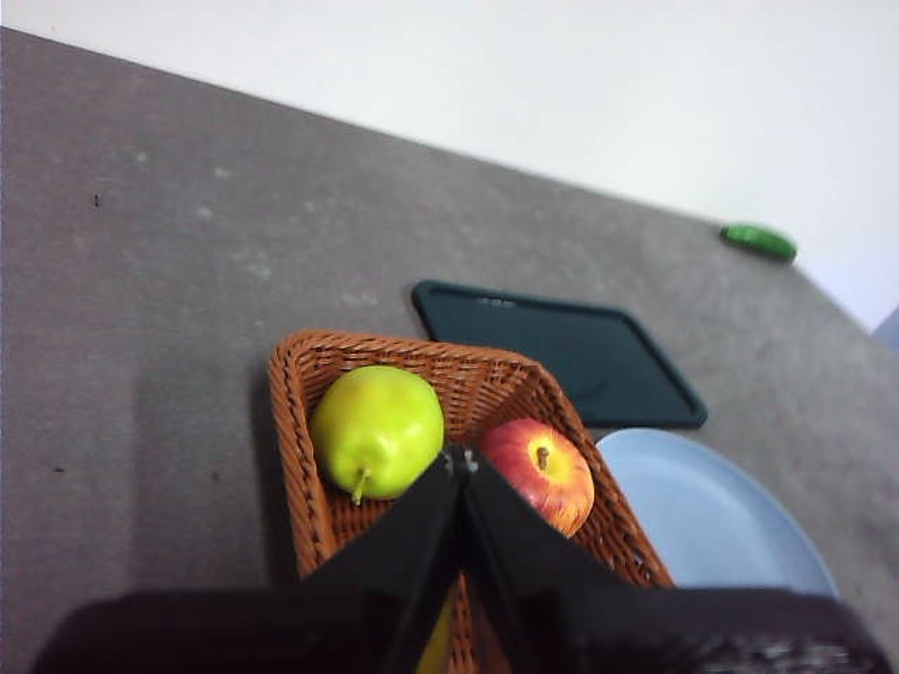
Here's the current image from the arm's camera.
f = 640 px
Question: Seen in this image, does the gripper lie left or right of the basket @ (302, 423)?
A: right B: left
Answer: A

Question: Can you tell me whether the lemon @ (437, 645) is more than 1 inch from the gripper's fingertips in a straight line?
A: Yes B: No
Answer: A

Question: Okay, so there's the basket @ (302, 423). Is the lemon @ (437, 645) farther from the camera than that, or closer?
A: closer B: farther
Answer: A

